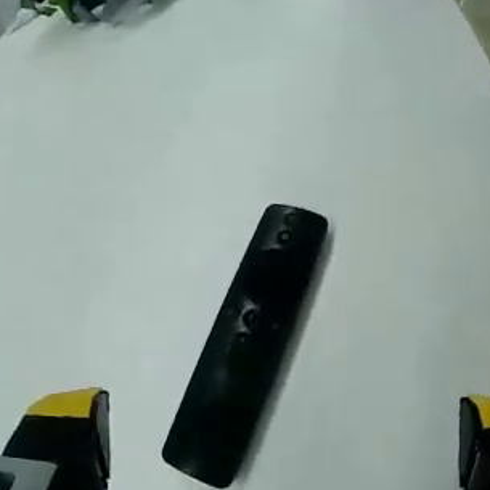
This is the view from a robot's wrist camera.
* **the long black remote control - width (cm):** 3.6
* **camera depth of the long black remote control (cm):** 14.7
